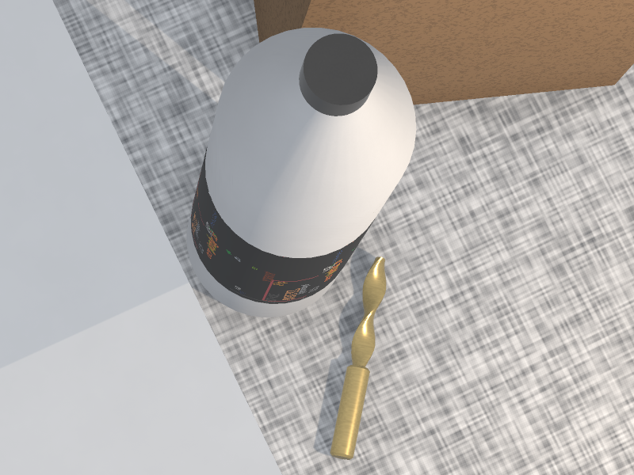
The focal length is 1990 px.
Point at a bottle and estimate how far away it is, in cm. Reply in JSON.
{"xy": [296, 169], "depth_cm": 83.8}
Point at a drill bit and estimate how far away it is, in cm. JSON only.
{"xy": [358, 368], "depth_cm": 107.3}
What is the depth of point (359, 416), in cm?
107.0
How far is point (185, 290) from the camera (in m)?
1.855
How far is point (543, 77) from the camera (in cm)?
110.3
